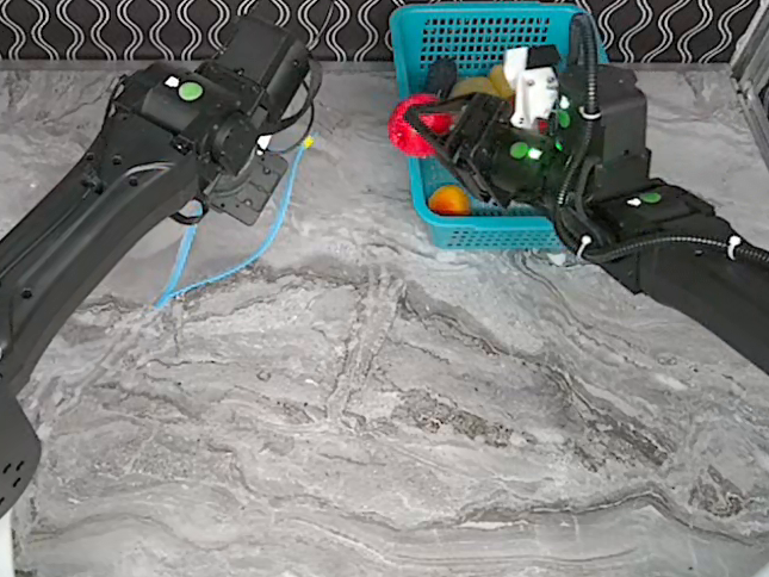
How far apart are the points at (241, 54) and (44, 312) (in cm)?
22.7
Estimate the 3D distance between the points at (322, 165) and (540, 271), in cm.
29.3
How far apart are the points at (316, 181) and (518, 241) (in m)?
0.254
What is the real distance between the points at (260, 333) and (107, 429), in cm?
18.9
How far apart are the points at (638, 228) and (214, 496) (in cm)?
48.3
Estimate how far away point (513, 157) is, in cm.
75.9
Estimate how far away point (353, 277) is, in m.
1.025
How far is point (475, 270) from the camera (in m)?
1.031
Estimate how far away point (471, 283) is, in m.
1.019
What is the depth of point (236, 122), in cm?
58.2
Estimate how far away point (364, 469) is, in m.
0.886
